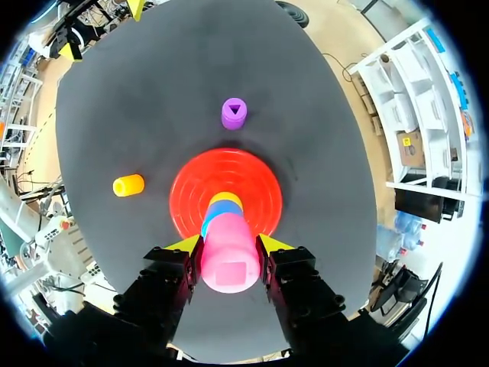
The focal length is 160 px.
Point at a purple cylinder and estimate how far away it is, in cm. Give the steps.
Position in the image: (234, 111)
Opposite edges: (221, 113), (246, 113)
Size in the image = 246 − 221 = 25 px
Actual size ≈ 3.0 cm
Distance = focal length × actual size ÷ size in the image = 160 × 3.0 ÷ 25 = 19.2 cm
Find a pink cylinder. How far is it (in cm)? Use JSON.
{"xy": [230, 264], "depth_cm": 8.4}
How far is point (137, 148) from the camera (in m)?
0.236
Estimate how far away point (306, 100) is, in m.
0.236
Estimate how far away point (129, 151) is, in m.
0.236
